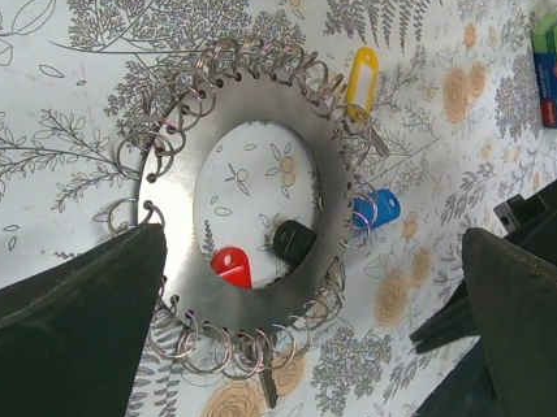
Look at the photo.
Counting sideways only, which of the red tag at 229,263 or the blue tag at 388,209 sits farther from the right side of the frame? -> The red tag.
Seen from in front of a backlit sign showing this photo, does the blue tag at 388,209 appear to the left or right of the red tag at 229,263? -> Right.
